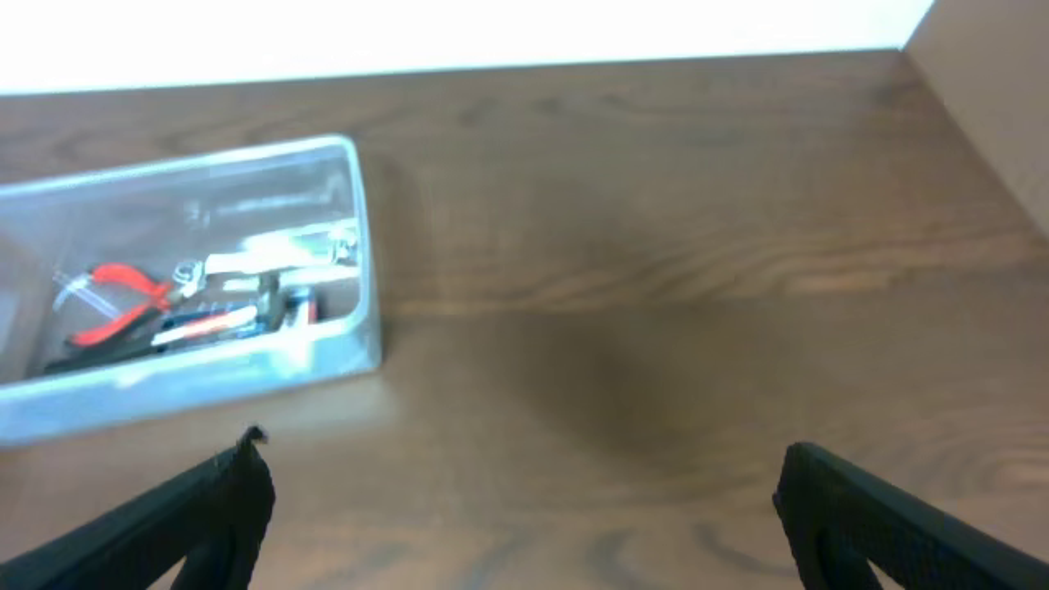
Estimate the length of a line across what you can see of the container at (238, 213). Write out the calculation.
Physical span ≈ 19.7 cm
Edge pixels: (158, 163), (196, 405)
Span in pixels = √((196 − 158)² + (405 − 163)²) = 245 px
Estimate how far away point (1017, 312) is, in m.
0.464
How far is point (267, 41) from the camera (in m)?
0.579
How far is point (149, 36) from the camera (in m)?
0.568
